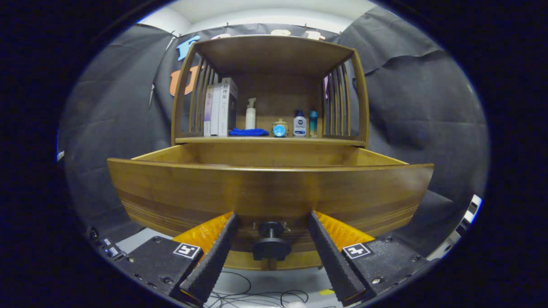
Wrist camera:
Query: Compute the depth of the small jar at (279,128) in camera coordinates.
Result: Its depth is about 0.363 m.
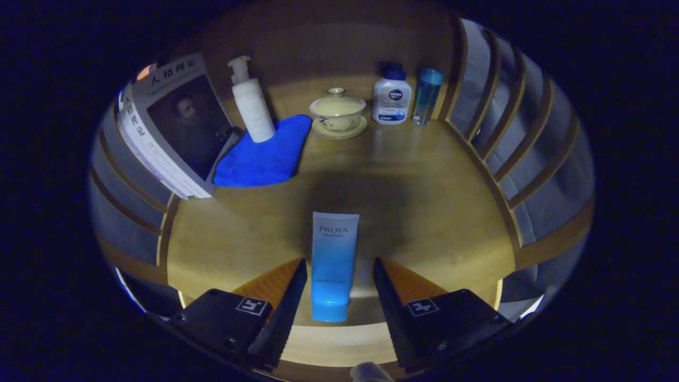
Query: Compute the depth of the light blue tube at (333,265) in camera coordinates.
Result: Its depth is about 0.113 m.
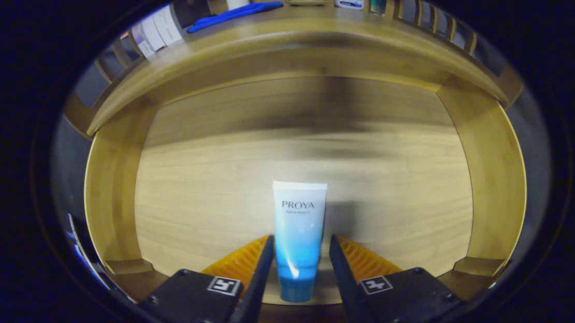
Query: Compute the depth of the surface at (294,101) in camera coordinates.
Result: Its depth is about 0.189 m.
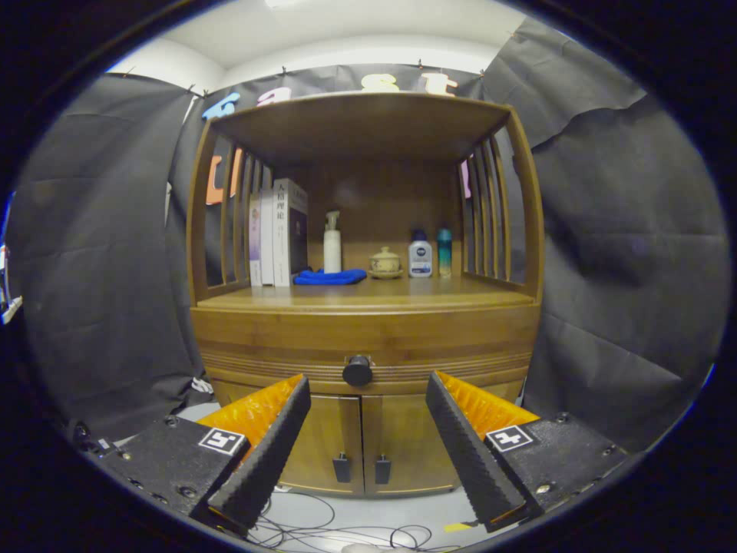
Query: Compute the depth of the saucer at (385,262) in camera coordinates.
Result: Its depth is about 0.580 m.
